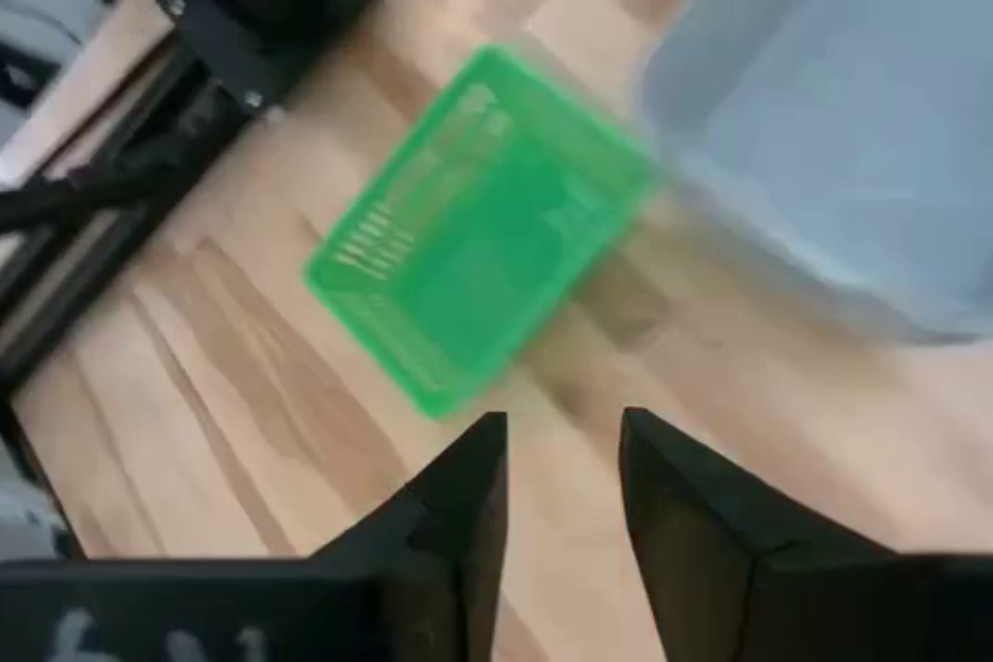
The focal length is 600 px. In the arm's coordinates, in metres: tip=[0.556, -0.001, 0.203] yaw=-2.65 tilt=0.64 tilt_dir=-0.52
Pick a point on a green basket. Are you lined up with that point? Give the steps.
Green basket: at (512, 184)
Going straight down, the gripper lands at: (677, 438)
Gap right in the image ≈ -0.084 m
Gap up in the image ≈ 0.140 m
Image right, in the arm's axes = (cos(yaw), sin(yaw)) = (cos(-2.65), sin(-2.65)) = (-0.882, -0.472)
Image up, in the arm's axes = (-sin(yaw), cos(yaw)) = (0.472, -0.882)
Move = gap right * image right + gap up * image up = -0.084 * (-0.882, -0.472) + 0.140 * (0.472, -0.882) = (0.140, -0.084) m
Goal = tip + move = (0.556, -0.001) + (0.140, -0.084) = (0.696, -0.085) m
Length of the move = sqrt(0.140^2 + (-0.084)^2) = 0.163 m
Lined up (within 0.02 m)? 0.163 >= 0.02, so no
